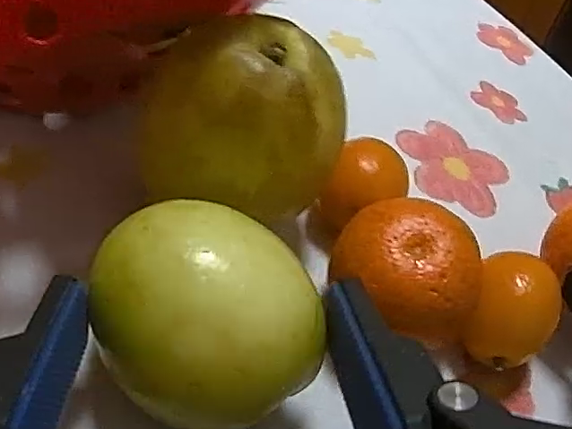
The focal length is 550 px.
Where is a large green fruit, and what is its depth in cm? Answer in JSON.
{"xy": [207, 317], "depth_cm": 10.3}
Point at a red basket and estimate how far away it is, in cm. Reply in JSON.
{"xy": [33, 34], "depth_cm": 13.3}
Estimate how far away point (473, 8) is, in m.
0.357
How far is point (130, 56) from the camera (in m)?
0.161
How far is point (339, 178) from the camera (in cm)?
17.2
